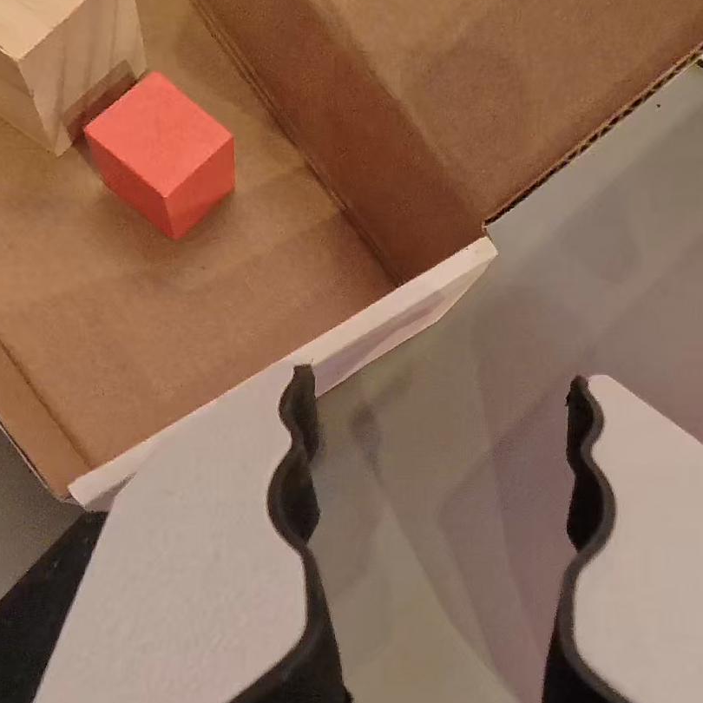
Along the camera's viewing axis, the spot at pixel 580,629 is 7.0 centimeters out.
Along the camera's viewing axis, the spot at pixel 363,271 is 21.4 centimeters out.
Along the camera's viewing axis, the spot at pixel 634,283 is 22.8 centimeters out.
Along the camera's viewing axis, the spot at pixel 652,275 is 23.0 centimeters out.
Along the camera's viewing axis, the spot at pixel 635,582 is 7.5 centimeters out.
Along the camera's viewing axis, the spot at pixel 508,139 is 15.9 centimeters out.
